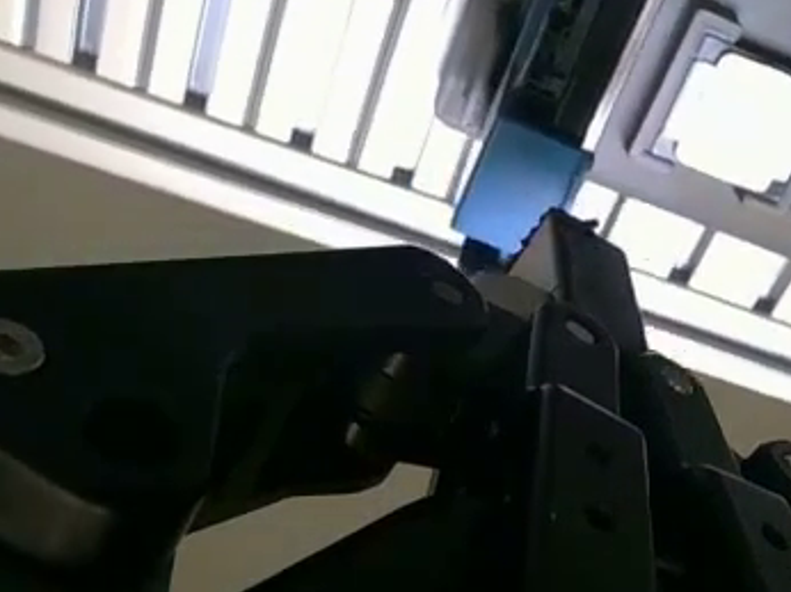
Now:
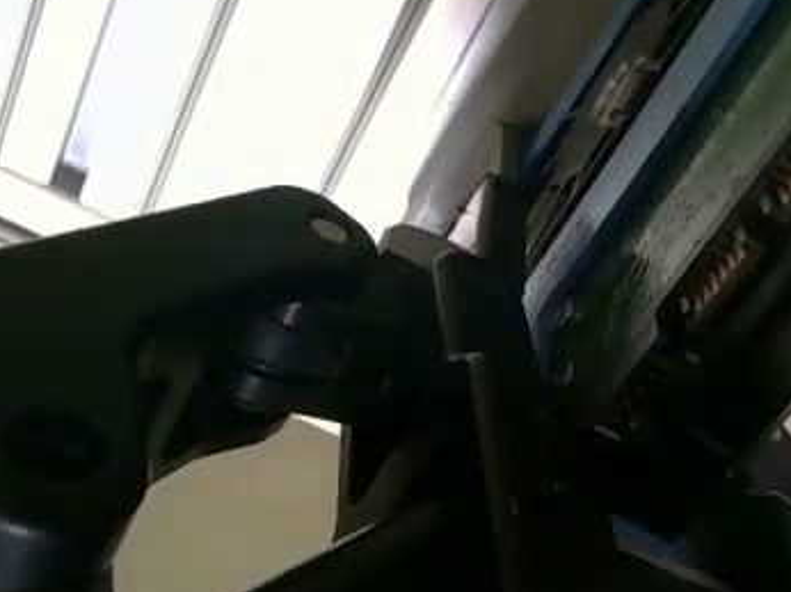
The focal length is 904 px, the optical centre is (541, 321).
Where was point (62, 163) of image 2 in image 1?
[189, 89]
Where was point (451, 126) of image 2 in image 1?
[460, 15]
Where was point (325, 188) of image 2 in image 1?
[377, 78]
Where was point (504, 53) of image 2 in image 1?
out of view
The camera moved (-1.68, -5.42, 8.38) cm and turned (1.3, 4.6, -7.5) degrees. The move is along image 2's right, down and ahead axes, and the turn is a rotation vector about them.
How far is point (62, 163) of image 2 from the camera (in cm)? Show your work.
Same point in image 1: (189, 89)
Lens distortion: small
Corrected for the turn = (189, 89) rotated by (-1.3, -4.6, 7.5) degrees = (139, 53)
Disparity in y = 53 - 163 = -110 px
Pixels from centre = 53 - 321 = -268 px
Depth = (focal length · move down - pixels from centre · move ahead) / disparity = (904 · (-5.42) - (-268) · 8.38) / (-110) = (-4899.68 - (-2245.84)) / (-110) = -2653.84 / (-110) = 24.1 cm
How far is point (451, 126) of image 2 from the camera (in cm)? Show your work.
Same point in image 1: (460, 15)
Lens distortion: small
Corrected for the turn = (460, 15) rotated by (-1.3, -4.6, 7.5) degrees = (427, 22)
Disparity in y = 22 - 126 = -104 px
Pixels from centre = 22 - 321 = -299 px
Depth = (focal length · move down - pixels from centre · move ahead) / disparity = (904 · (-5.42) - (-299) · 8.38) / (-104) = (-4899.68 - (-2505.62)) / (-104) = -2394.06 / (-104) = 23.0 cm
